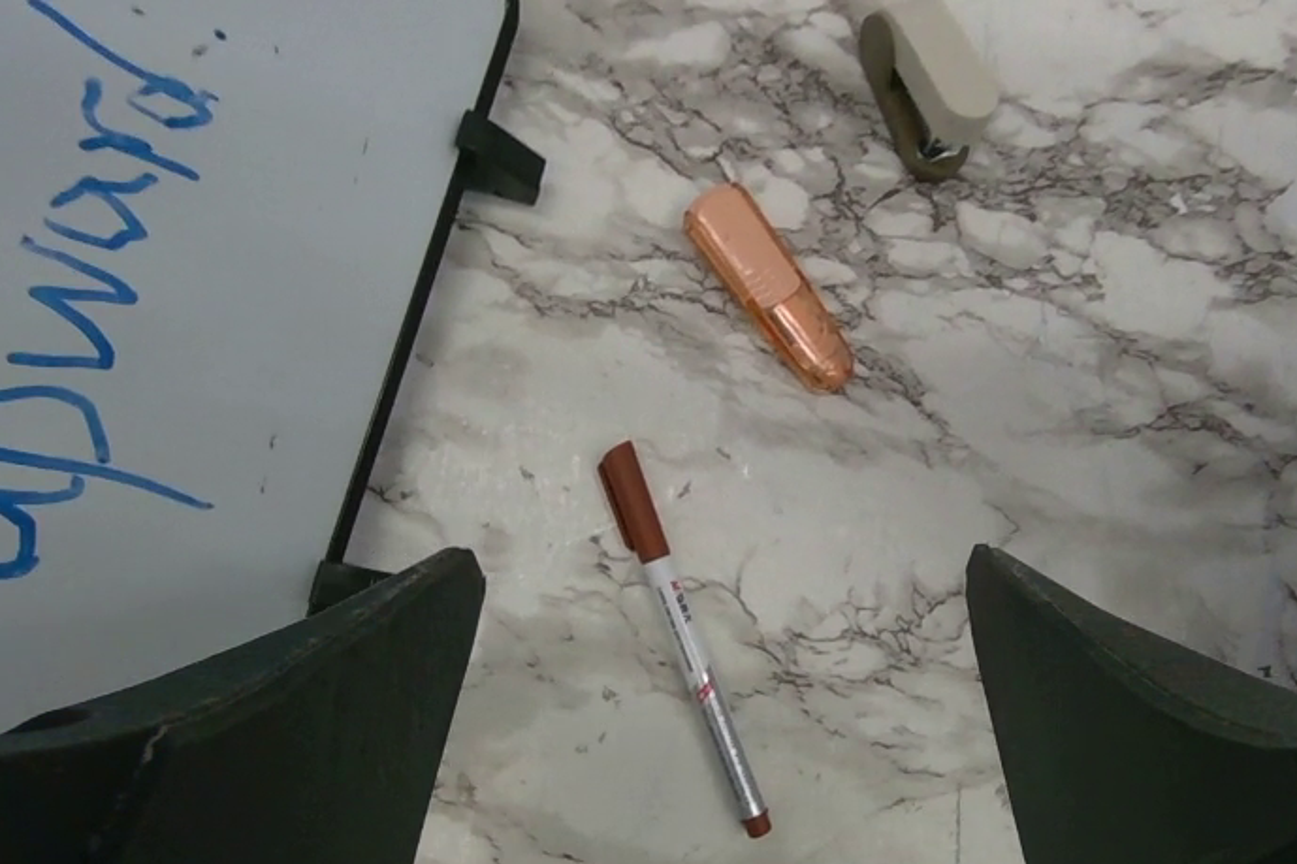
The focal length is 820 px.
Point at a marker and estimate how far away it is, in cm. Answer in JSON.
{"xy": [622, 479], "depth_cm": 28.0}
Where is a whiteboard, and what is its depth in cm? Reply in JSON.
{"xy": [206, 187], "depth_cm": 20.6}
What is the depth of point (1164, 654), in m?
0.094
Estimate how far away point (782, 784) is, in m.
0.285
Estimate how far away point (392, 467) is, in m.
0.279
